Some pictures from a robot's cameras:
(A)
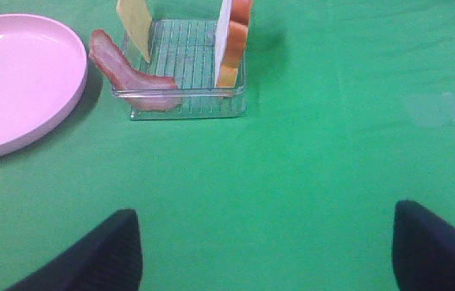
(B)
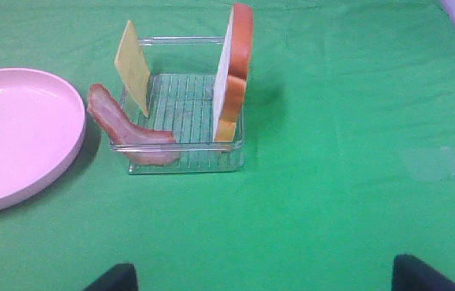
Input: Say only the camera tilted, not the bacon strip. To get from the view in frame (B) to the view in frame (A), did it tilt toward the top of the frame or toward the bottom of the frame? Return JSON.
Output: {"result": "toward the bottom of the frame"}
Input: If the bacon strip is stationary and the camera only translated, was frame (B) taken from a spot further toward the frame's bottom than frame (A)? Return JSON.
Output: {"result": "no"}
